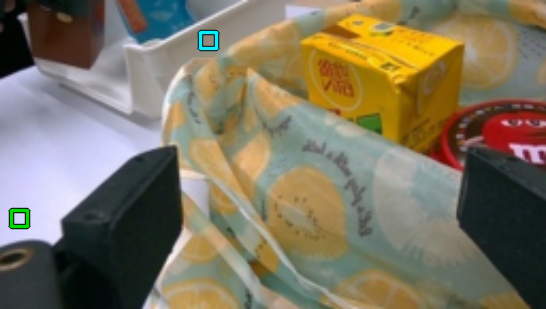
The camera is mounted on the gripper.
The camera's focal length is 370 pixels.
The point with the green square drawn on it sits 0.29 meters from the camera.
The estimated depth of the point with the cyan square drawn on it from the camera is 0.32 meters.
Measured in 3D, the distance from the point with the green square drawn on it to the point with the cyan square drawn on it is 0.21 meters.
